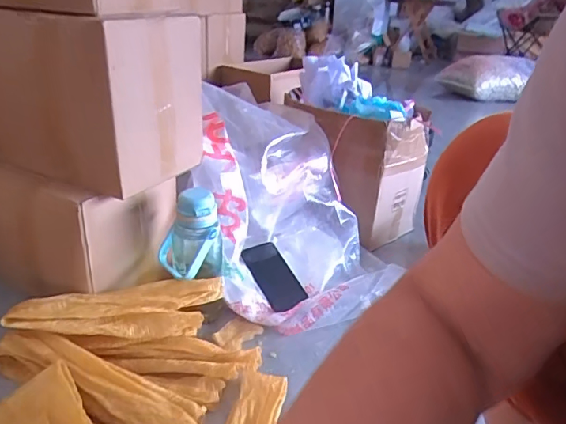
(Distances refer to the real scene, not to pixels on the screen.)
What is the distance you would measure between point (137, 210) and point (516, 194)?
674 millimetres

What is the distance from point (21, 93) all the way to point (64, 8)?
8.27 inches

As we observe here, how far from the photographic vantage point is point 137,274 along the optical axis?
87.6 cm

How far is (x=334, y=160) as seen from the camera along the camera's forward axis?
3.462 ft

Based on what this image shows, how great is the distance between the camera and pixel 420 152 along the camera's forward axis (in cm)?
115.6

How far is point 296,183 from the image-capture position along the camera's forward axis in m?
1.019

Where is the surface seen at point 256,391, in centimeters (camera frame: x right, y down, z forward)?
(-4.0, 26.9, 71.3)

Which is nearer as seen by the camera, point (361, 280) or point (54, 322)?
point (54, 322)

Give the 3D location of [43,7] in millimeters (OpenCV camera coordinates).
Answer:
(-341, -291, 674)

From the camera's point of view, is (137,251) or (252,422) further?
(137,251)

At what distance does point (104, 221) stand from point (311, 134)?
501 mm

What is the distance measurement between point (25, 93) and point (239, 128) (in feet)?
1.288

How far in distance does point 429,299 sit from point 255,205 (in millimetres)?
696

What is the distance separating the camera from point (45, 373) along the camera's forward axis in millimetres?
681

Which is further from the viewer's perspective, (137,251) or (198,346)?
(137,251)

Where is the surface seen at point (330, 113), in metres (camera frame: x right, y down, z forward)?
(0.110, -0.230, 1.108)

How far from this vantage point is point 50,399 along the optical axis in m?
0.641

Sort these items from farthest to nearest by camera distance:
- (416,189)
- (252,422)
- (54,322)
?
(416,189), (54,322), (252,422)

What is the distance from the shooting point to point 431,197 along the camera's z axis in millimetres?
482

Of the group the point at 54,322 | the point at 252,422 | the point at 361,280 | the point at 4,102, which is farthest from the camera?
the point at 361,280

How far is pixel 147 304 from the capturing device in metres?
0.767

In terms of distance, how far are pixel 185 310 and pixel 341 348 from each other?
55.1 cm

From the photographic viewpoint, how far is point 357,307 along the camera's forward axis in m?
0.904
